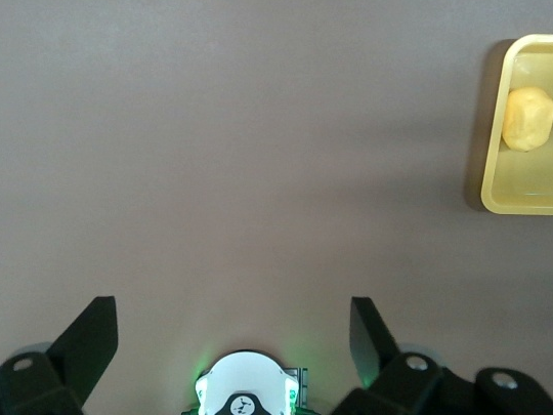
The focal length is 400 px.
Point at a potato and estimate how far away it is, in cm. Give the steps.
Location: (529, 107)
Opposite edges: (522, 150), (534, 87)
Size in pixels = sqrt((534 - 522)^2 + (150 - 87)^2) = 64 px
Real size: about 9.0 cm
Depth = focal length * real size / size in pixels = 400 * 9.0 / 64 = 56.2 cm
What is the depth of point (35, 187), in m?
0.65
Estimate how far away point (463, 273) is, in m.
0.66
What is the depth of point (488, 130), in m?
0.60
